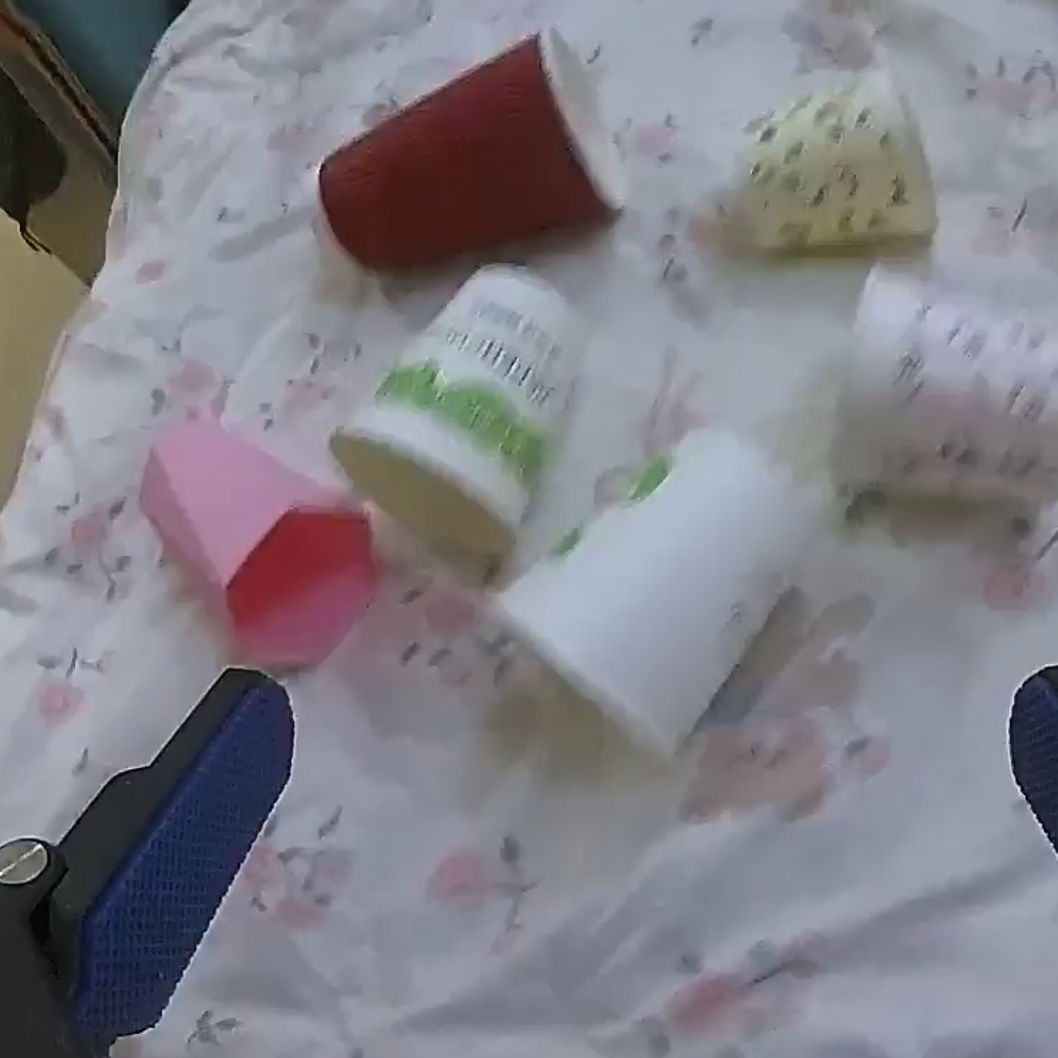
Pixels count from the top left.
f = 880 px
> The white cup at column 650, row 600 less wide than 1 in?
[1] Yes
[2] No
2
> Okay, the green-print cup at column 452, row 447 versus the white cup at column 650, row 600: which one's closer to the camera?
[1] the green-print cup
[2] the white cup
2
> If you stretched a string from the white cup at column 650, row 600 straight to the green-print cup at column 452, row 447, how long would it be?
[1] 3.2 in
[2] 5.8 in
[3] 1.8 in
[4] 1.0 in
1
